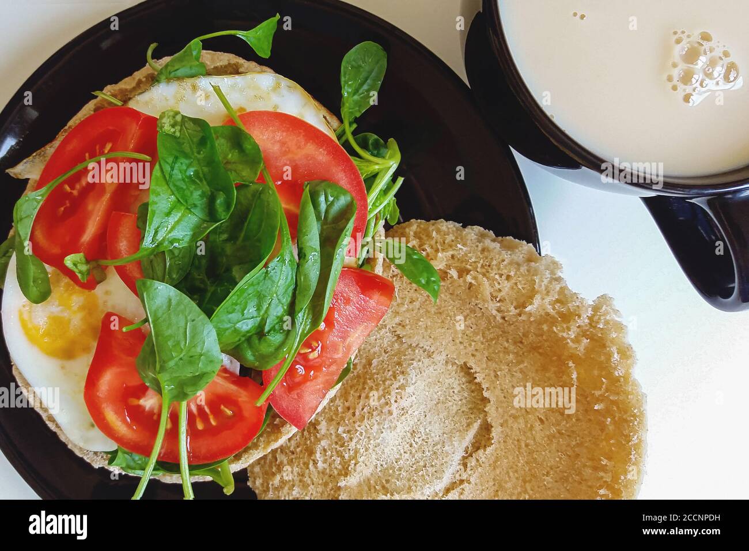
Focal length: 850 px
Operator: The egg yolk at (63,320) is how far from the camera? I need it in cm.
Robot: about 22.9 centimeters
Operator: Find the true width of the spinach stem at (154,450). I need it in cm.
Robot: about 0.2 centimeters
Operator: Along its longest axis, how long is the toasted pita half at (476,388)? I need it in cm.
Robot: about 12.1 centimeters
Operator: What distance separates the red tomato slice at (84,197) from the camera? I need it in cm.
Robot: about 22.2 centimeters
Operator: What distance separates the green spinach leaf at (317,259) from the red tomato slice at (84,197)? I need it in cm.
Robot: about 6.5 centimeters
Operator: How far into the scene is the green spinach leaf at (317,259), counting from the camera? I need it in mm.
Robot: about 211 millimeters
